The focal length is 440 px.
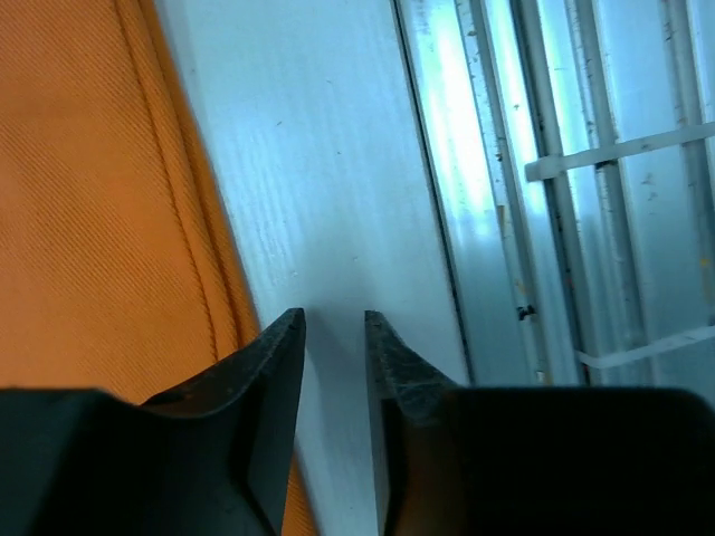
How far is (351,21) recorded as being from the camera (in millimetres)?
145

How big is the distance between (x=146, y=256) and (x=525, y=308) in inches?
5.30

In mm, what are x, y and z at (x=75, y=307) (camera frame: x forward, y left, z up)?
(155, 98, -13)

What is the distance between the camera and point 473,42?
0.476ft

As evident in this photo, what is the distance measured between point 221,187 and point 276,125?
2.8cm

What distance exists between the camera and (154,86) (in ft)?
0.475

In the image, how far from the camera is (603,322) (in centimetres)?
15.2

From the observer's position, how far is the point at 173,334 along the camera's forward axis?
15.6cm

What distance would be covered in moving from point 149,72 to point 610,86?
0.502ft

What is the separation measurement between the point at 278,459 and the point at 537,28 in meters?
0.154

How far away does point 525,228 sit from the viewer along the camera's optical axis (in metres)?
0.151

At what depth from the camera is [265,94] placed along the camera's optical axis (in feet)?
0.487

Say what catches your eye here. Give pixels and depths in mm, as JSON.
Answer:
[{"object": "metal rails", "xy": [558, 168], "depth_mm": 148}]

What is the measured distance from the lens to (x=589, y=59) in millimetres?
143

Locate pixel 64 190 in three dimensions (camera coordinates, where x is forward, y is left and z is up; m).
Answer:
(0.151, 0.099, 0.028)
